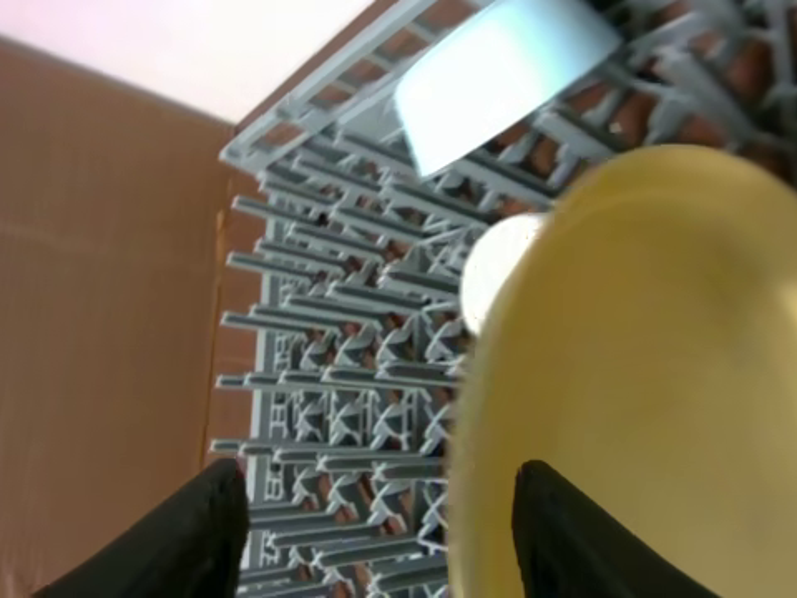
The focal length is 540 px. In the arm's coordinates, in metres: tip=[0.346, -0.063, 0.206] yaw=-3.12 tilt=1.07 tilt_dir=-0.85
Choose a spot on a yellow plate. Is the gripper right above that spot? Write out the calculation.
Yellow plate: pixel (684, 372)
Spot straight below the gripper: (469, 485)
Error right in the image ≈ 0.016 m
Error up in the image ≈ 0.031 m
Image right, in the arm's axes = (cos(yaw), sin(yaw)) = (cos(-3.12), sin(-3.12)) = (-1.000, -0.022)
Image up, in the arm's axes = (-sin(yaw), cos(yaw)) = (0.022, -1.000)
Move = error right × image right + error up × image up = 0.016 × (-1.000, -0.022) + 0.031 × (0.022, -1.000) = (-0.015, -0.031) m
Target = tip + move = (0.346, -0.063) + (-0.015, -0.031) = (0.331, -0.094) m
Length of the move = √((-0.015)² + (-0.031)²) = 0.034 m
Lined up (within 0.02 m)? 0.034 ≥ 0.02, so no
